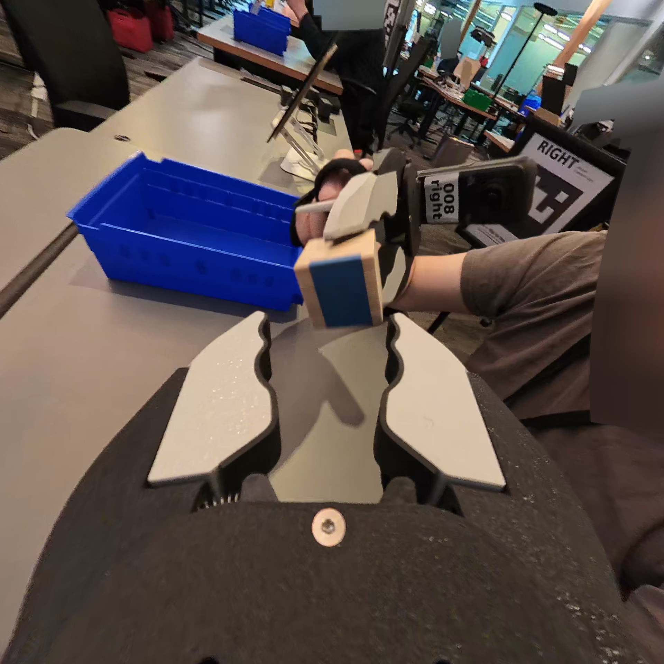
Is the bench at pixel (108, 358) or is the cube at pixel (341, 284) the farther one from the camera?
the bench
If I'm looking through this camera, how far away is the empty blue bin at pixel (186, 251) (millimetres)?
360 mm
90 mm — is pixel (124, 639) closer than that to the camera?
yes
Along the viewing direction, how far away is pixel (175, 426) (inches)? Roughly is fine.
3 in
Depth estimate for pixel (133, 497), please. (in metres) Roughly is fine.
0.06 m
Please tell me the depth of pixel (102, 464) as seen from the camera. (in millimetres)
62 mm
